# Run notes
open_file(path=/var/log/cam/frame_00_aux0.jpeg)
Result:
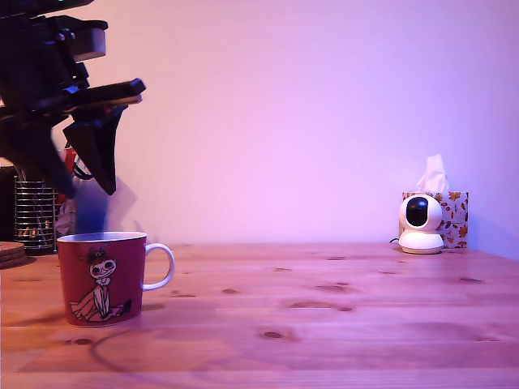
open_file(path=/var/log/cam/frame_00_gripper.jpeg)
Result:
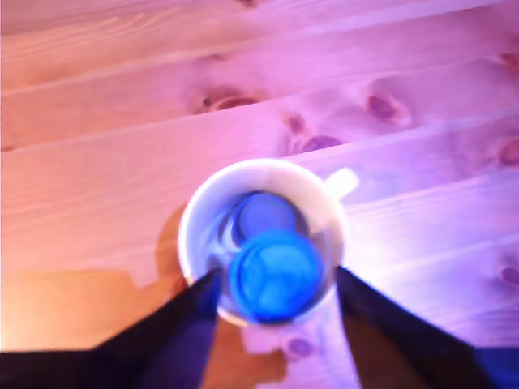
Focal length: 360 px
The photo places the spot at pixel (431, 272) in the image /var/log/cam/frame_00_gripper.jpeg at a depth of 0.260 m.
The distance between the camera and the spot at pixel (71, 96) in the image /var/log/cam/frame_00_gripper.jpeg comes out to 0.279 m.
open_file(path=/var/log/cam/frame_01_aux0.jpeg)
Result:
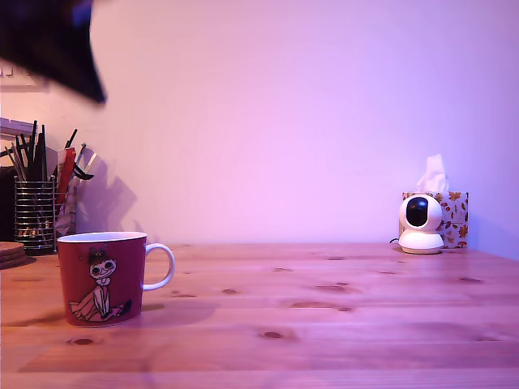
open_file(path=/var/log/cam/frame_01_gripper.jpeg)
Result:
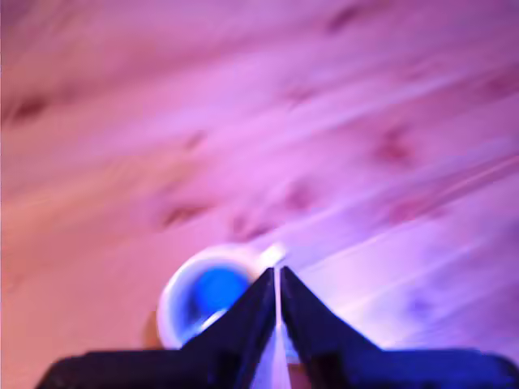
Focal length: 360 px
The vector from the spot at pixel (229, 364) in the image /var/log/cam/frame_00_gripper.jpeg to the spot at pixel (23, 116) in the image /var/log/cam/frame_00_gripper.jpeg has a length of 0.233 m.
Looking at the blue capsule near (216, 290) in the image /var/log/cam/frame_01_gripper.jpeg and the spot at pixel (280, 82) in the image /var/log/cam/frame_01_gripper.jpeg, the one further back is the spot at pixel (280, 82) in the image /var/log/cam/frame_01_gripper.jpeg.
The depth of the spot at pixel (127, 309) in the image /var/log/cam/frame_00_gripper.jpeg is 0.246 m.
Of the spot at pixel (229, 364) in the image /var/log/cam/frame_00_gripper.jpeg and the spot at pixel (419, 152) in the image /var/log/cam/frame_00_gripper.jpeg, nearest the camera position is the spot at pixel (229, 364) in the image /var/log/cam/frame_00_gripper.jpeg.
